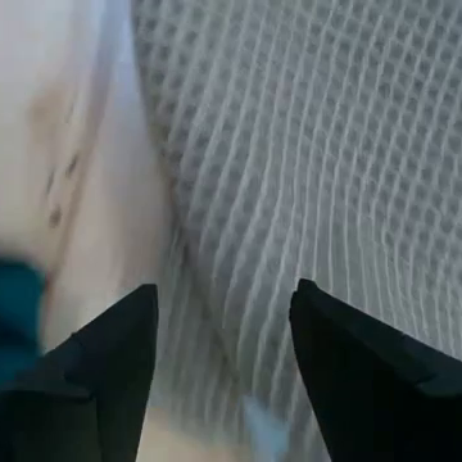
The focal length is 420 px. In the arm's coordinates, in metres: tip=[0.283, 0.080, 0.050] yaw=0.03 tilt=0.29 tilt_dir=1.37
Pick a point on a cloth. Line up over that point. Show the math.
Cloth: at (344, 111)
Going straight down, the gripper lands at: (205, 267)
Error right in the picture ≈ 0.057 m
Error up in the picture ≈ 0.064 m
Picture right, in the arm's axes = (cos(yaw), sin(yaw)) = (cos(0.03), sin(0.03)) = (1.000, 0.030)
Picture up, in the arm's axes = (-sin(yaw), cos(yaw)) = (-0.030, 1.000)
Move = error right * picture right + error up * picture up = 0.057 * (1.000, 0.030) + 0.064 * (-0.030, 1.000) = (0.055, 0.066) m
Target = tip + move = (0.283, 0.080) + (0.055, 0.066) = (0.338, 0.146) m
Length of the move = sqrt(0.055^2 + 0.066^2) = 0.086 m
Lined up already (within 0.02 m)? 0.086 >= 0.02, so no
